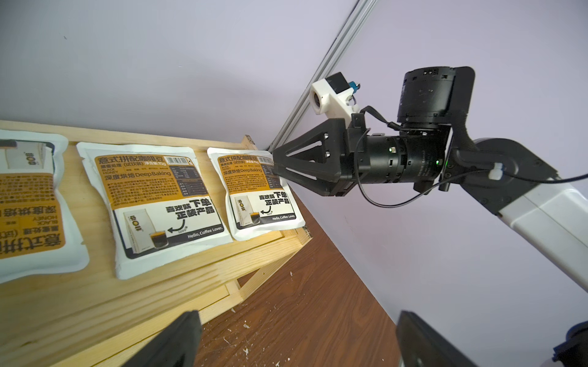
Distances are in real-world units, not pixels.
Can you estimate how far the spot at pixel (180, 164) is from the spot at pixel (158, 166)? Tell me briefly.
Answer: 0.8 inches
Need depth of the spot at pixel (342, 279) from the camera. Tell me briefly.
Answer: Around 22.9 inches.
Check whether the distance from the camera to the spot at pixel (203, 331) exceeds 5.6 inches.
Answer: Yes
